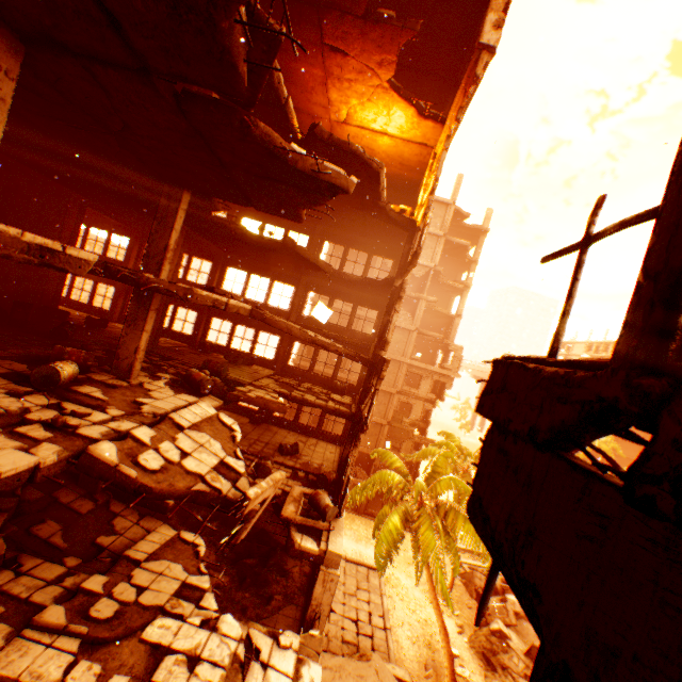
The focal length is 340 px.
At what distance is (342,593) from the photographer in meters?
21.2

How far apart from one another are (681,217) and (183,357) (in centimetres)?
1649

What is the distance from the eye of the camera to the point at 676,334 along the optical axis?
125 cm

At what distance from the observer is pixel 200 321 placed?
19281 mm

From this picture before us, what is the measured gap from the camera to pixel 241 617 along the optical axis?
10008mm

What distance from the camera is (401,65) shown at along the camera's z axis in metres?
14.4

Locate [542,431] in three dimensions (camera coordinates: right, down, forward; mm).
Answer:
(1024, 456, 1729)

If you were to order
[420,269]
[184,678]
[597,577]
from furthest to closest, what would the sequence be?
[420,269] → [184,678] → [597,577]

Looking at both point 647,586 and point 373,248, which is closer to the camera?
point 647,586

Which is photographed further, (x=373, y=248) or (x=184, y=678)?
(x=373, y=248)

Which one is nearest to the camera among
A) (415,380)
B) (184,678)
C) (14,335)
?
(184,678)

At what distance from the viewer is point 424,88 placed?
603 inches

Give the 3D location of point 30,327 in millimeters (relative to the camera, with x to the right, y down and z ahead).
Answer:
(-11394, -489, 12508)

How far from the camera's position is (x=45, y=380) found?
725 centimetres

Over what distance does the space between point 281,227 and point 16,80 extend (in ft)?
49.1

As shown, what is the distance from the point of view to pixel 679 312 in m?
1.26

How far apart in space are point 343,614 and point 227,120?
24.1 m

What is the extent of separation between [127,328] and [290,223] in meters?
12.2

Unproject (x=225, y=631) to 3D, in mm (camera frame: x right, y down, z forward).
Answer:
(-2211, 5552, 6520)

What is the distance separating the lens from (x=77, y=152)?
9.34 meters

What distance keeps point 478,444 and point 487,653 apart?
64906mm

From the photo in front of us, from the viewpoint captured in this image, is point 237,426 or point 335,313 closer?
point 237,426

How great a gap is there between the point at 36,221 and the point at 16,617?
14.0 metres
